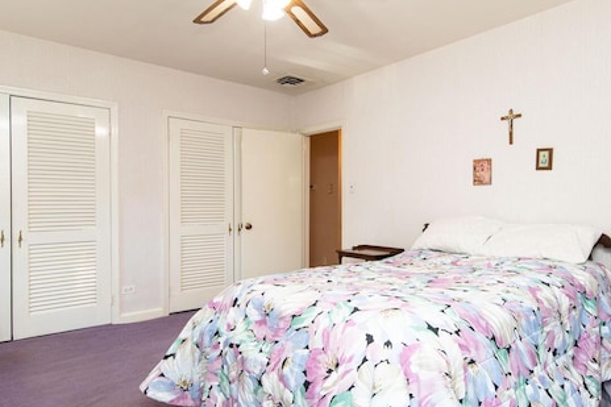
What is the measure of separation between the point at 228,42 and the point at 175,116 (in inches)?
44.6

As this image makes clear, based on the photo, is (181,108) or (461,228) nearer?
(461,228)

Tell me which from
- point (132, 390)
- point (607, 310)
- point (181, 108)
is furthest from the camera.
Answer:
point (181, 108)

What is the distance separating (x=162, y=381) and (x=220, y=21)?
8.02 ft

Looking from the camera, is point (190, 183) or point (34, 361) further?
point (190, 183)

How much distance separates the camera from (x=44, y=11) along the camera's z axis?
3078 mm

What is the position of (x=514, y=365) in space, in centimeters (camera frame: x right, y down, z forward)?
(77, 60, 147)

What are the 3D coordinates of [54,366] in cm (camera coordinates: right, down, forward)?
(-172, 113, 300)

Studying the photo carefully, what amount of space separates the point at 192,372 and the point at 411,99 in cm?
287

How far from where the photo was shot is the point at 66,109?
12.4 feet

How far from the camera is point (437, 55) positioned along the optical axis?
3521 mm

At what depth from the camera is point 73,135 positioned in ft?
12.5

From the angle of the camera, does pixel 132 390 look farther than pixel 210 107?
No

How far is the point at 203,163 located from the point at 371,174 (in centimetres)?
178

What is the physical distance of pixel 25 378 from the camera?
281 centimetres

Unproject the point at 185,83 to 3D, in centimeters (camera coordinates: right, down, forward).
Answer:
(-122, -122, 439)

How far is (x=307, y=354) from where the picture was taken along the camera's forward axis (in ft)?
4.91

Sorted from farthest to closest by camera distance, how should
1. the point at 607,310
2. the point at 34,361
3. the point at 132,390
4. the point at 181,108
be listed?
the point at 181,108 > the point at 34,361 > the point at 132,390 > the point at 607,310

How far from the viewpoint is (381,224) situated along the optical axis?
13.3ft

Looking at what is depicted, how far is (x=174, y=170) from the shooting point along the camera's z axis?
4301mm

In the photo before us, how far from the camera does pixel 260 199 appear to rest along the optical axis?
4826 mm

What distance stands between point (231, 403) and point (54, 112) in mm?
3042

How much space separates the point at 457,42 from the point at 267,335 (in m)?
2.84
